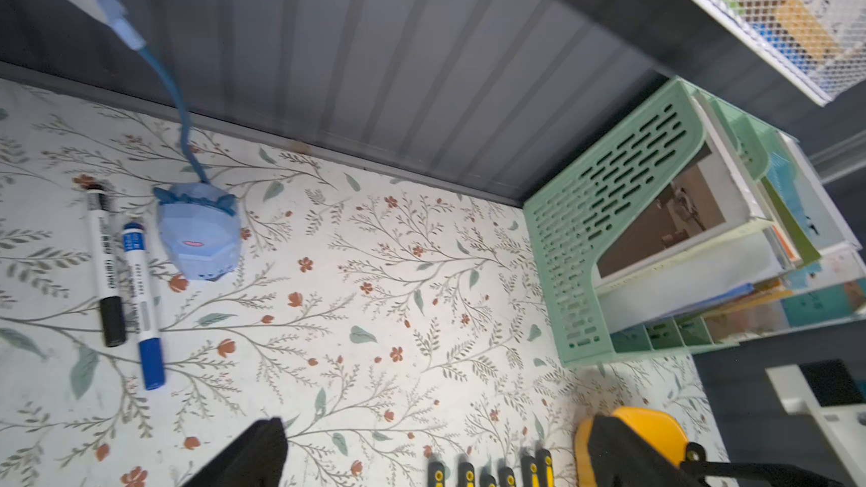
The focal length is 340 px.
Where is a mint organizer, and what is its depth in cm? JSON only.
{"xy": [589, 204], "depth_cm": 46.5}
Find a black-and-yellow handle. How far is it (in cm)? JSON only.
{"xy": [435, 471], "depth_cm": 34.5}
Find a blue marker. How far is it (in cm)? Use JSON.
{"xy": [149, 342], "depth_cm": 28.2}
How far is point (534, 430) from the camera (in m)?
0.426
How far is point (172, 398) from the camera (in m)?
0.285
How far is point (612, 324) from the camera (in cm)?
46.8
